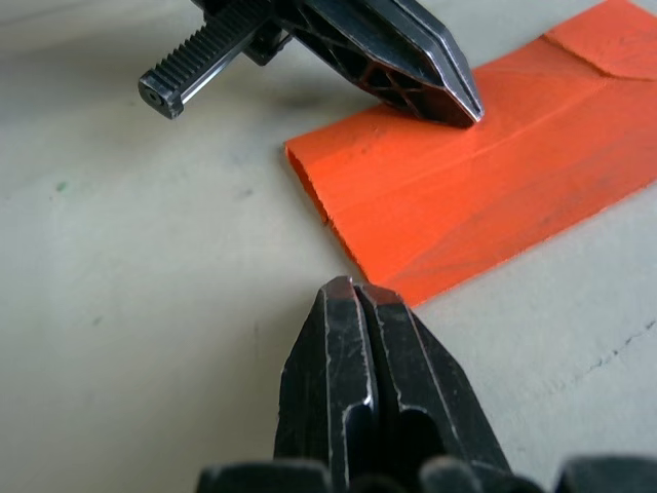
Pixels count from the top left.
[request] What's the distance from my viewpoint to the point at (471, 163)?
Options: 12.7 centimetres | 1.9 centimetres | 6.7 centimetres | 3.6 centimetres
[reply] 12.7 centimetres
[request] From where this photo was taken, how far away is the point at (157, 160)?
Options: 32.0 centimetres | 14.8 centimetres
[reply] 14.8 centimetres
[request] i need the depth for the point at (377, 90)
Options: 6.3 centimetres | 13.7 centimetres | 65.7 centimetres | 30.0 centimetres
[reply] 13.7 centimetres
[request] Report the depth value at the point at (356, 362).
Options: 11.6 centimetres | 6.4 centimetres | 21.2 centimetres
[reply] 6.4 centimetres
